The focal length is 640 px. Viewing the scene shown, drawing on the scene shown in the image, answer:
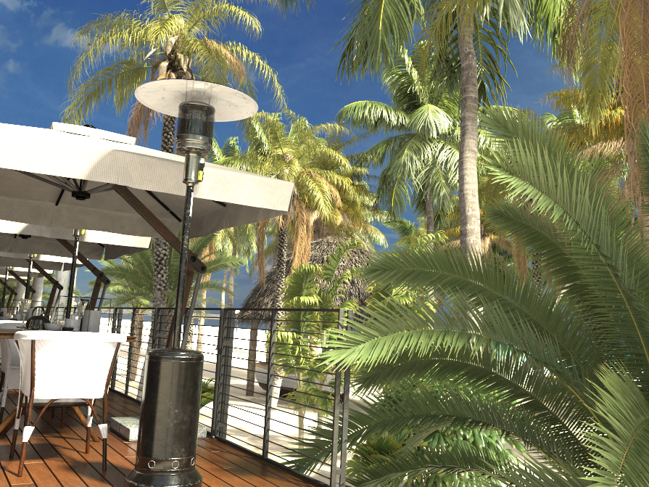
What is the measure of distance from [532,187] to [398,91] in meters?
26.6

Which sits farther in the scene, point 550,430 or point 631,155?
point 631,155

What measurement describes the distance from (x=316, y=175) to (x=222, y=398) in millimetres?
16767

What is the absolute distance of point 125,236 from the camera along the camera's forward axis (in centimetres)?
723

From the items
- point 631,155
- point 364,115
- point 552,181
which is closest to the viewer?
point 552,181

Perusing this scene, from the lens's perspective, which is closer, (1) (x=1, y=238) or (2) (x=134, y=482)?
(2) (x=134, y=482)

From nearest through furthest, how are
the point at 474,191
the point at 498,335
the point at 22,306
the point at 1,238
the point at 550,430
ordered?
1. the point at 498,335
2. the point at 550,430
3. the point at 22,306
4. the point at 1,238
5. the point at 474,191

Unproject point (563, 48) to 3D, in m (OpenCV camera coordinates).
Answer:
(2.78, -2.27, 7.34)

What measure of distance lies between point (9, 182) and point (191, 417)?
10.5 ft

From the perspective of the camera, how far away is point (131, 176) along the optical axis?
3944 millimetres

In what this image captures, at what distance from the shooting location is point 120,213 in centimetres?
624

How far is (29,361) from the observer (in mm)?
3724

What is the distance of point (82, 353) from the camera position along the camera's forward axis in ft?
12.3

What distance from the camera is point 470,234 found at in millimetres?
11516

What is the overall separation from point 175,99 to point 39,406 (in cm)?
210

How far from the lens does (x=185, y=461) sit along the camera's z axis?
3.37m

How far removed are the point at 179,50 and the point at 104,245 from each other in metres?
11.4

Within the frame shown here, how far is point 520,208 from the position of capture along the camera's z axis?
573 centimetres

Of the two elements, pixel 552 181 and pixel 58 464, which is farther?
pixel 58 464

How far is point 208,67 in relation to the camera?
1687 cm

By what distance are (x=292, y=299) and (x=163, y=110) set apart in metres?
9.61

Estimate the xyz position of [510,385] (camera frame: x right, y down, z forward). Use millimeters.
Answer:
(1438, 1090, 4972)

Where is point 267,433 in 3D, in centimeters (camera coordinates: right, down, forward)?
(-37, 124, 427)
